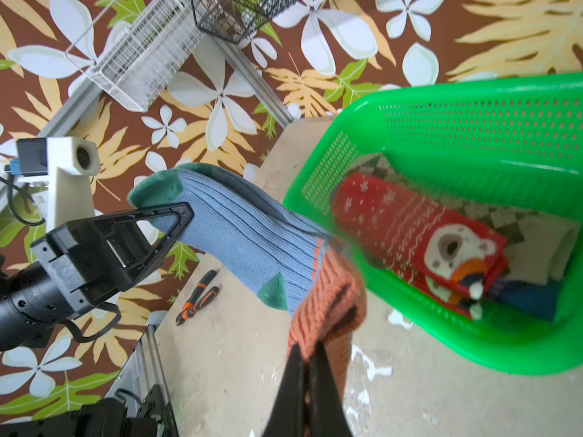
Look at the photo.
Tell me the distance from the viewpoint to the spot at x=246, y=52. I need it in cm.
67.7
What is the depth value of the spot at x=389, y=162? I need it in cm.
43.5
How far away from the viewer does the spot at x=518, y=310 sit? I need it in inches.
8.9
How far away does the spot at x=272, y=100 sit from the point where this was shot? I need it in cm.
77.4
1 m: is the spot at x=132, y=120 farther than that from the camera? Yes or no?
no
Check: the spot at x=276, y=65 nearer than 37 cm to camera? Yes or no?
no
